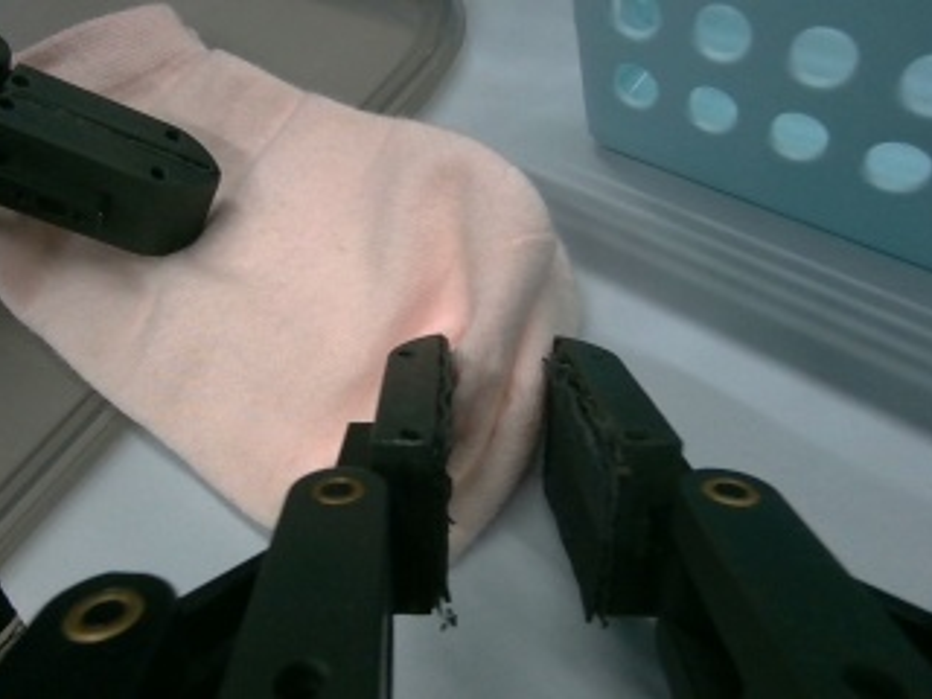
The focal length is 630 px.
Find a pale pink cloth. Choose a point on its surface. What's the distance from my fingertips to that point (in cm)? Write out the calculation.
Where the fingertips would meet: at (493, 397), depth ≈ 11.2 cm
Pale pink cloth: at (380, 243), depth ≈ 11.5 cm
Ahead = object depth - fingertip depth = 11.5 - 11.2 = 0.3 cm
Right of the fingertips ≈ -2.0 cm
Down from the fingertips ≈ -2.8 cm
Total distance = sqrt(ahead^2 + right^2 + down^2) = sqrt(0.3^2 + (-2.0)^2 + (-2.8)^2) = 3.5 cm
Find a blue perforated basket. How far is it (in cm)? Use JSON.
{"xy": [863, 112], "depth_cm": 9.2}
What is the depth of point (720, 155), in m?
0.117
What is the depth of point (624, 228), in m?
0.130
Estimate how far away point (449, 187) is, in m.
0.106
